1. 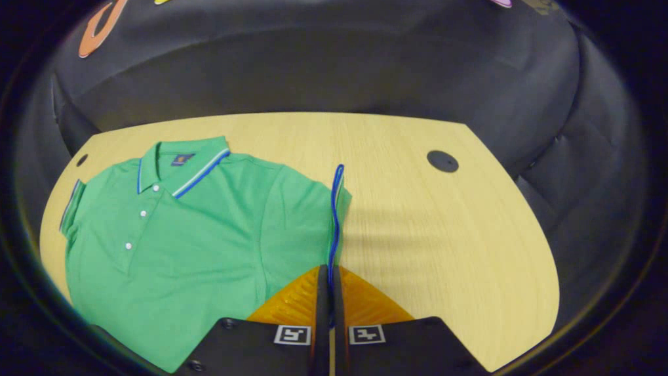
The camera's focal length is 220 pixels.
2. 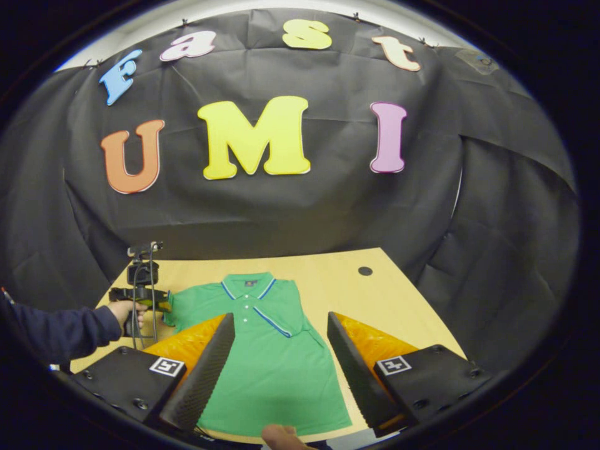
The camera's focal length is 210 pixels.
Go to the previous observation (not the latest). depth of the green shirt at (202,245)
173 millimetres.
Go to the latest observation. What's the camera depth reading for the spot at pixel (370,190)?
701 millimetres.
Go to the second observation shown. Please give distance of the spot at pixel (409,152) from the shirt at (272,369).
886 millimetres.
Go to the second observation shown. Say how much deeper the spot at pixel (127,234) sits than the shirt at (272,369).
281 millimetres.
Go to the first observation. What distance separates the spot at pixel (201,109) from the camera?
346 millimetres.
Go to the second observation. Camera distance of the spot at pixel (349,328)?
115 millimetres.
